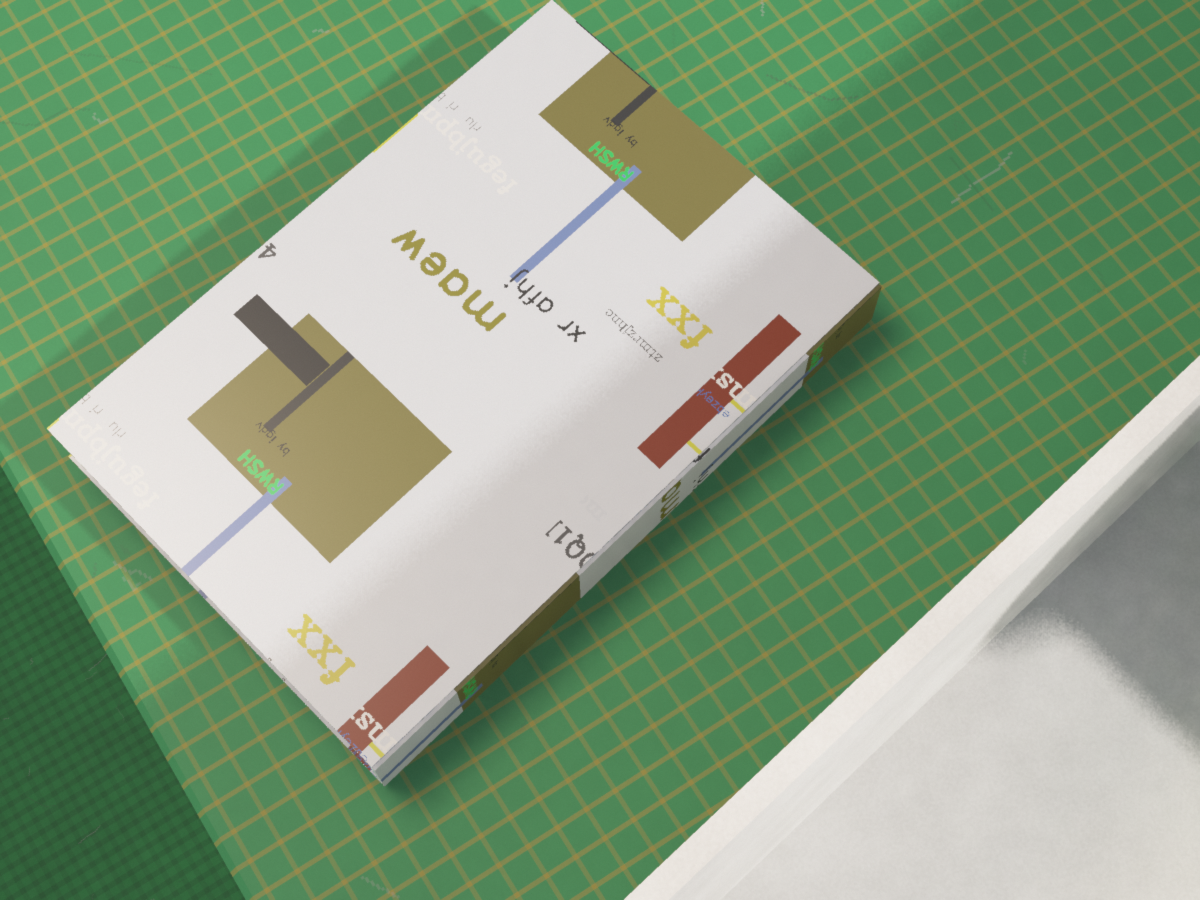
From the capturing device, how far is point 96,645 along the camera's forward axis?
1.412 m

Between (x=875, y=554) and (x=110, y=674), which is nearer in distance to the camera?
(x=875, y=554)

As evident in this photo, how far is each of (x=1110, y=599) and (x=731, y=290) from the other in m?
0.124

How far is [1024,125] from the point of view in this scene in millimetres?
535

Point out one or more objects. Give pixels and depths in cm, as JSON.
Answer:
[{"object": "book", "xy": [466, 383], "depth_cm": 48.6}]

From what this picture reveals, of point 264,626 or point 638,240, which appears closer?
point 264,626

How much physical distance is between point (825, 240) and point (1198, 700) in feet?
0.490

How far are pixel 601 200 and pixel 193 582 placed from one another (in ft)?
0.476

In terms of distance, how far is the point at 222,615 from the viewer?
486 mm

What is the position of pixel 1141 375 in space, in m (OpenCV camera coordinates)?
(0.144, -0.020, 0.508)

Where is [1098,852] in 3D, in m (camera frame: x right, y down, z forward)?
(0.120, 0.097, 0.462)

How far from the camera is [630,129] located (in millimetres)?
511

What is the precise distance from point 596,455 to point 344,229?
0.300 ft

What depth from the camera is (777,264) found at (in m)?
0.497

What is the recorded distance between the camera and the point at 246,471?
478 millimetres

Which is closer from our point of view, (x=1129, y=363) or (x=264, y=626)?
(x=264, y=626)

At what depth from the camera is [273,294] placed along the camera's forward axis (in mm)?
495

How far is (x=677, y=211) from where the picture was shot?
1.648 feet
